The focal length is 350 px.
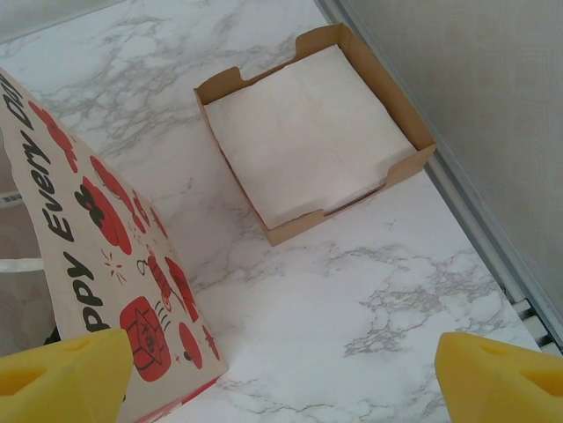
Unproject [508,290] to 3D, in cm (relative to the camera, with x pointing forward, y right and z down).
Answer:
(37.9, 25.1, 8.4)

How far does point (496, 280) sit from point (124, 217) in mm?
385

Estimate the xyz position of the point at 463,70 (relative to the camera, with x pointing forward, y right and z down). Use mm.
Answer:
(396, 210, -165)

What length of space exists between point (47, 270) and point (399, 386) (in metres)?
0.335

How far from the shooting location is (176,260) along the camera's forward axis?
379 mm

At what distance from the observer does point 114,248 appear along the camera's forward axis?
8.26 inches

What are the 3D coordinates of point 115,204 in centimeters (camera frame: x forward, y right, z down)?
(26.4, -12.7, -0.8)

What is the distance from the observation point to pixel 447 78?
1.396 ft

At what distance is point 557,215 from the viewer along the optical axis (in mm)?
351

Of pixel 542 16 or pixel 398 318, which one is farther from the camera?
pixel 398 318

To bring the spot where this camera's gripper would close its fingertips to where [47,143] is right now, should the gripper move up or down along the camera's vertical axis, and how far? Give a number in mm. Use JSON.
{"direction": "up", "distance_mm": 76}

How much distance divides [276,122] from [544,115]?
0.905 feet

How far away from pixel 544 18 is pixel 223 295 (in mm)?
394

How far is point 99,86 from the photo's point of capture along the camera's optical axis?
0.491 metres

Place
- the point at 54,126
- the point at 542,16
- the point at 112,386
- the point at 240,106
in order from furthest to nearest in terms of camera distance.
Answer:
the point at 240,106
the point at 542,16
the point at 54,126
the point at 112,386

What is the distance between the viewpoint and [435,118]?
477mm

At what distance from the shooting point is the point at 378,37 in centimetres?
53.0

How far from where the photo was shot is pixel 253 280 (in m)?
0.388

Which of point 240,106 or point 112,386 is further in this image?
point 240,106

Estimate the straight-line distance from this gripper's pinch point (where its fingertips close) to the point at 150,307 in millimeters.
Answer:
153

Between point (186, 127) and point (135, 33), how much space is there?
193 mm

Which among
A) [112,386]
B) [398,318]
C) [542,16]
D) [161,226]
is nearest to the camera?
[112,386]

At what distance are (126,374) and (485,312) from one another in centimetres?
37.9

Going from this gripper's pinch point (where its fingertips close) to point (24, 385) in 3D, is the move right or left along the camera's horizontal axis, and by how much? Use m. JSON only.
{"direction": "left", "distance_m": 0.055}

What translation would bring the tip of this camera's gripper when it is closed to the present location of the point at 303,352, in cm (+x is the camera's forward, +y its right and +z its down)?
(26.7, 2.2, 10.8)

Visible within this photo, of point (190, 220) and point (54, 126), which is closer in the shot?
point (54, 126)

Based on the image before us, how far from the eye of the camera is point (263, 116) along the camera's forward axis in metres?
0.434
